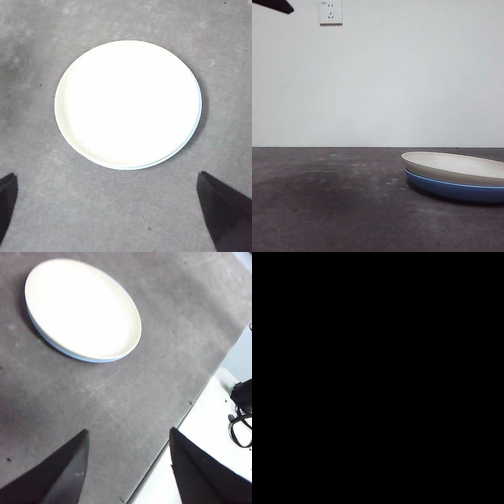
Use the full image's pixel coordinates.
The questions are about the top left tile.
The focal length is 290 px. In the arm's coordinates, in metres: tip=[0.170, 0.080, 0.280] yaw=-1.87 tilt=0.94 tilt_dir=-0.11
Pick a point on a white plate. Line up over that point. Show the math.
White plate: at (128, 103)
Where the gripper would land: (161, 250)
Error right in the picture ≈ -0.031 m
Error up in the picture ≈ 0.200 m
Picture right, in the arm's axes = (cos(yaw), sin(yaw)) = (cos(-1.87), sin(-1.87)) = (-0.295, -0.956)
Picture up, in the arm's axes = (-sin(yaw), cos(yaw)) = (0.956, -0.295)
Move = error right * picture right + error up * picture up = -0.031 * (-0.295, -0.956) + 0.200 * (0.956, -0.295) = (0.200, -0.029) m
Target = tip + move = (0.170, 0.080) + (0.200, -0.029) = (0.370, 0.051) m
Length of the move = sqrt(0.200^2 + (-0.029)^2) = 0.202 m
Lined up already (within 0.02 m)? 0.202 >= 0.02, so no
